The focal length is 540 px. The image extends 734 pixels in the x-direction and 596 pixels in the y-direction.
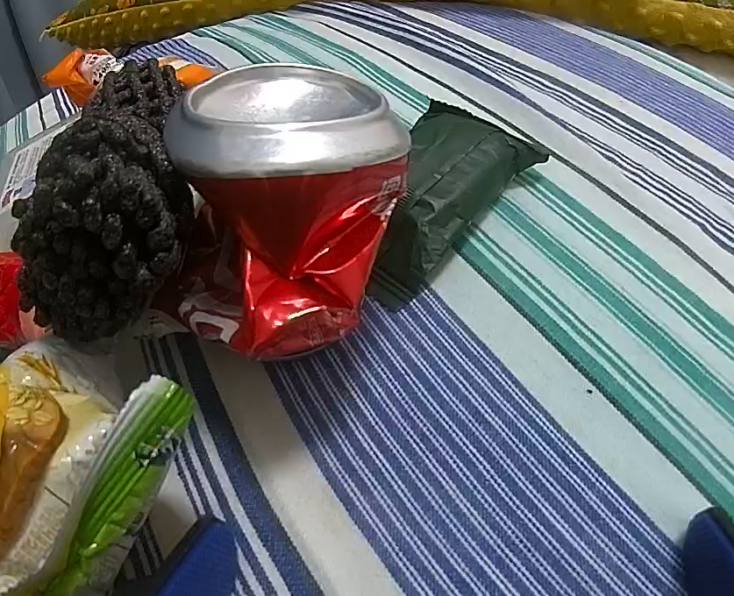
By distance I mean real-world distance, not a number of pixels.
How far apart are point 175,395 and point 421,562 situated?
0.06 meters

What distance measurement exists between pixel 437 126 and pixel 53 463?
162 mm

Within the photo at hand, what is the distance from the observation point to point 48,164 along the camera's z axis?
0.360 feet

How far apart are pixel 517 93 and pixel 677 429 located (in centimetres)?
18.1

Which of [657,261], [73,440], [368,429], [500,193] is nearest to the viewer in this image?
[73,440]

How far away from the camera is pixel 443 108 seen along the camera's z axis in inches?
7.81

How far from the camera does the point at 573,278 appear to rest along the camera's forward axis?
15.2 centimetres

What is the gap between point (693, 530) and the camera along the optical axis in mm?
91

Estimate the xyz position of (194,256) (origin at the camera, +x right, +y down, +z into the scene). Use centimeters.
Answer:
(-4.1, -1.0, 12.2)

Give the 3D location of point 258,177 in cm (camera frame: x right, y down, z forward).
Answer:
(-2.2, -2.4, 10.6)

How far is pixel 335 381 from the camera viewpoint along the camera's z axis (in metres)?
0.14

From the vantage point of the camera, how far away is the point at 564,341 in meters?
0.14

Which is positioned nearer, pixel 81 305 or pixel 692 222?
pixel 81 305

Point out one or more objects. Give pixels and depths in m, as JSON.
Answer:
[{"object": "yellow snack bag", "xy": [26, 470], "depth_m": 0.078}, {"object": "crushed can", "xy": [289, 200], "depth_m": 0.108}, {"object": "black yarn", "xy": [107, 209], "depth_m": 0.099}]

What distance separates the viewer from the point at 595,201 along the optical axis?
0.577 ft

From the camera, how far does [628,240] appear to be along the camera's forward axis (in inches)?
6.31

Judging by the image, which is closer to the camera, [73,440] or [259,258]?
[73,440]

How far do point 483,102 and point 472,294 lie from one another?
0.12 meters
